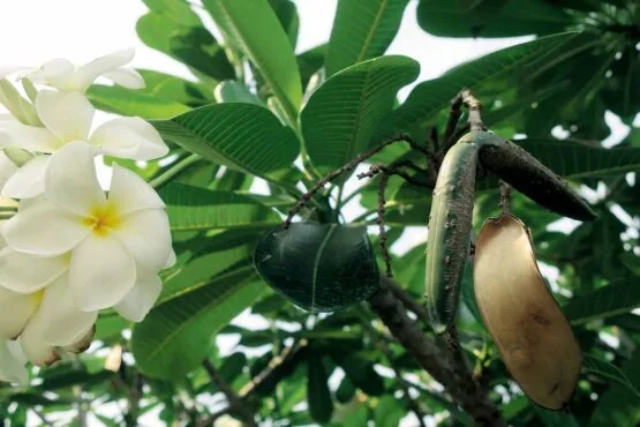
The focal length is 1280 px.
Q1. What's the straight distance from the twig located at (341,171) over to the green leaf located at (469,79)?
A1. about 24.0 centimeters

